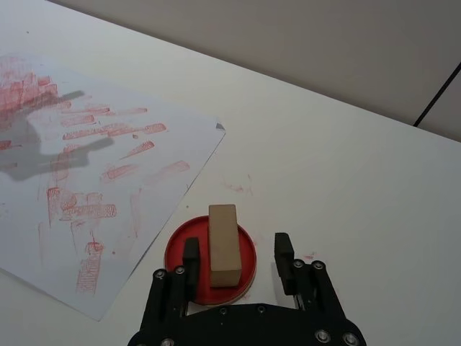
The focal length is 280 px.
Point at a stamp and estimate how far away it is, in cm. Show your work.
Pixel: (224, 241)
Endpoints: (222, 205), (227, 287)
Size in the image = sqrt((227 - 222)**2 + (287 - 205)**2) = 82 px
Physical size ~ 5.3 cm
Distance = focal length * physical size / size in the image = 280 * 5.3 / 82 = 18.1 cm
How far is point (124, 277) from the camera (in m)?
0.199
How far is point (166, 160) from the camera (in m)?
0.266
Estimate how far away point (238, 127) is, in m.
0.301
